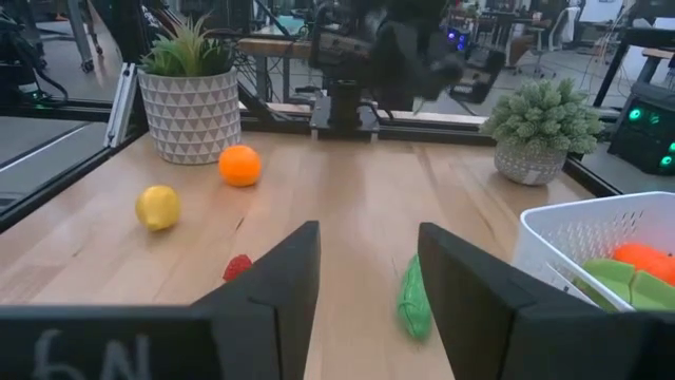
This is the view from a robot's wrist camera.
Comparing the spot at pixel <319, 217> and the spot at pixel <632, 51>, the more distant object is the spot at pixel <632, 51>.
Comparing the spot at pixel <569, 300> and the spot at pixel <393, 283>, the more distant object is the spot at pixel <393, 283>.
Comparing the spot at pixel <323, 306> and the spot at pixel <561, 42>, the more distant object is the spot at pixel <561, 42>.
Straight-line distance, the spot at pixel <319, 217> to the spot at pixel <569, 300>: 35 cm.
